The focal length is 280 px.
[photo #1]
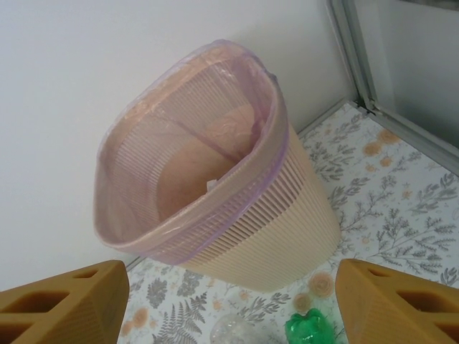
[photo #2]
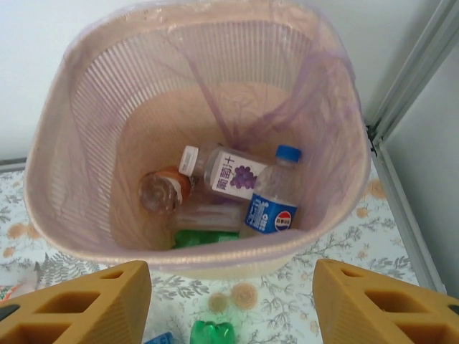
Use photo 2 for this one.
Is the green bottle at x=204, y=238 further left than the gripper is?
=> yep
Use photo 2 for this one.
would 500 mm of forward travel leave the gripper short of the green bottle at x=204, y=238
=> nope
